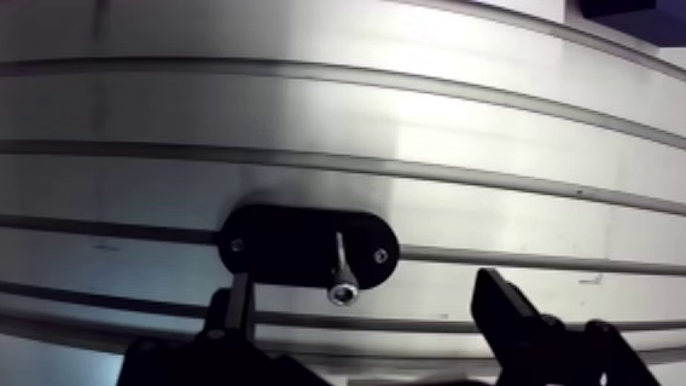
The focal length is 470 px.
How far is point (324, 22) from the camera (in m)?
0.233
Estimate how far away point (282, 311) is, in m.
0.287
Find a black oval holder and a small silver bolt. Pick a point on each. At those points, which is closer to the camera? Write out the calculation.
Black oval holder: at (307, 247), depth ~ 25.9 cm
Small silver bolt: at (341, 271), depth ~ 23.1 cm
Depths: 23.1 < 25.9
Answer: small silver bolt
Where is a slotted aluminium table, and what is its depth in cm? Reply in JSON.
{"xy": [525, 147], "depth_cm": 25.1}
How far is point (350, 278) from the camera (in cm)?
22.5
